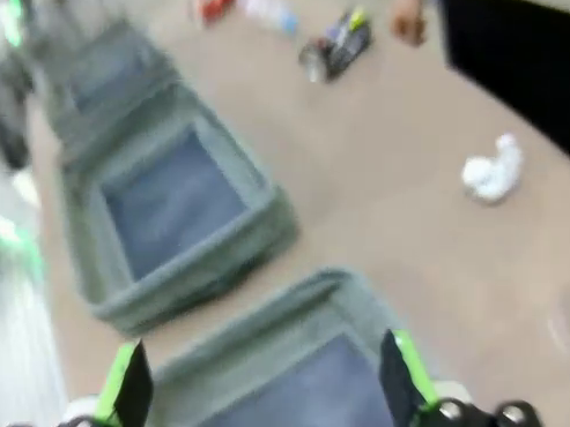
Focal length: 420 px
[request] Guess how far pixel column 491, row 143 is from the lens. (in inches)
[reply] 17.3 in
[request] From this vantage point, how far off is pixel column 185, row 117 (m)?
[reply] 0.573 m
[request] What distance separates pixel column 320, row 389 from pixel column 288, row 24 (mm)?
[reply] 531 mm
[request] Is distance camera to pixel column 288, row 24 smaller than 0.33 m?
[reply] no
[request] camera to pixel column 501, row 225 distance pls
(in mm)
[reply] 383 mm
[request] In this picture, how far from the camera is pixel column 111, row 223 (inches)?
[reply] 20.7 in
